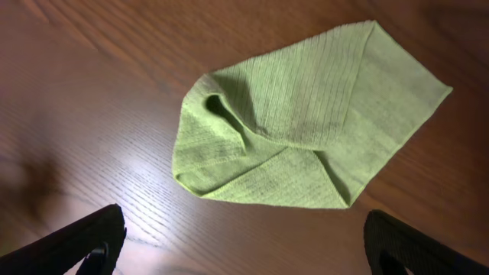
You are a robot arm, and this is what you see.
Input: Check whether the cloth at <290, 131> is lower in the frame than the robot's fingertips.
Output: No
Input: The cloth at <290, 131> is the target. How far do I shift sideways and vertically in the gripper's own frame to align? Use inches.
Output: Right 2.3 inches and down 2.0 inches
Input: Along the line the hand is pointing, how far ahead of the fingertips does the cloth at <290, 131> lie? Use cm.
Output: 21.3 centimeters
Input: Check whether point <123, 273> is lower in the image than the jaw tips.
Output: Yes
